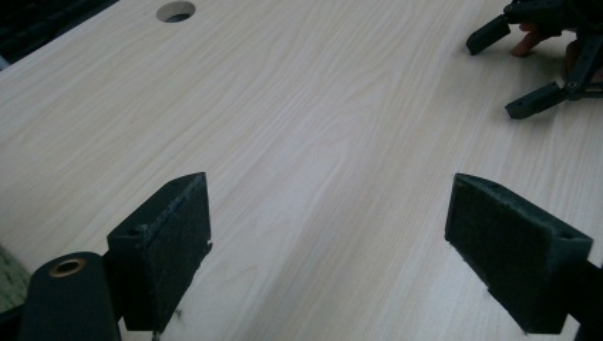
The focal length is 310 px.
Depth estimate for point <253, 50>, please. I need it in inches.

I'd estimate 13.8 in.

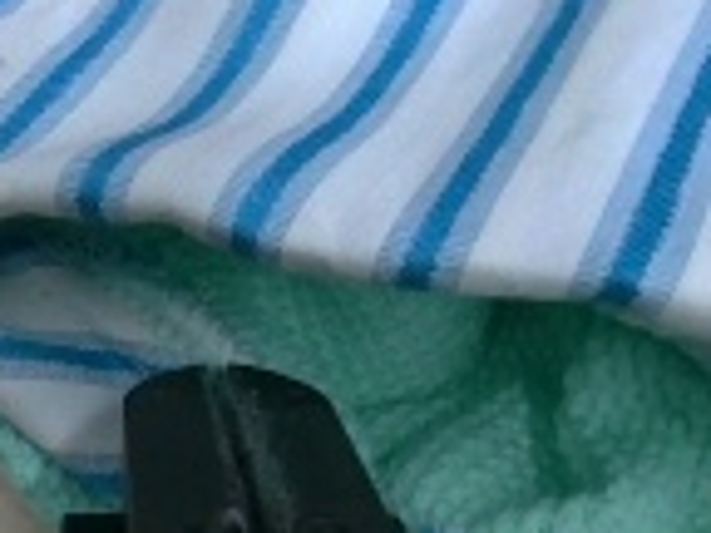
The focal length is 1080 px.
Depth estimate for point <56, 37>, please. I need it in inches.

I'd estimate 3.8 in.

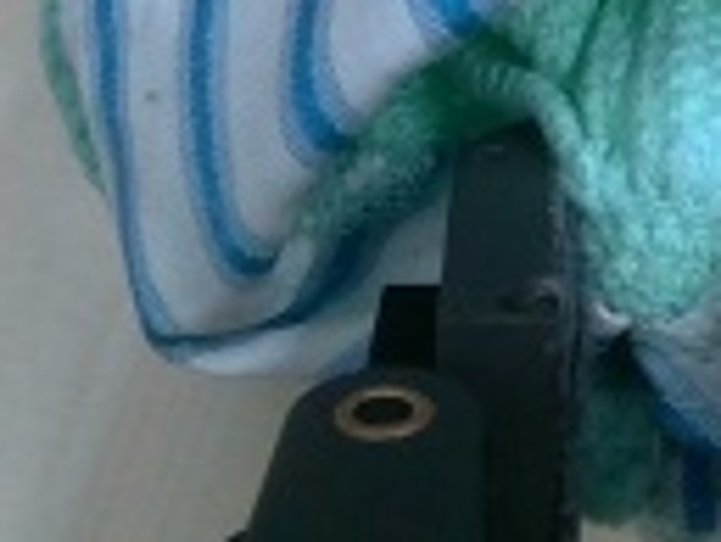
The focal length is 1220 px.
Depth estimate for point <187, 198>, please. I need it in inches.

I'd estimate 4.1 in.

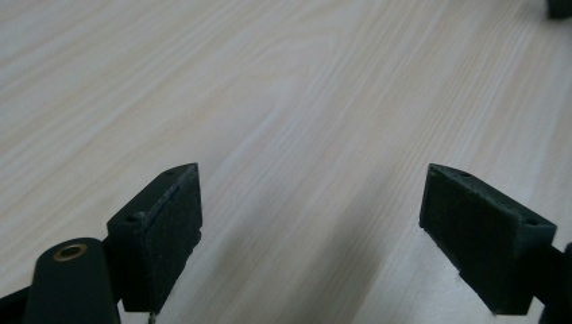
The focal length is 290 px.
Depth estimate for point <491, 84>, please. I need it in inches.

I'd estimate 6.4 in.

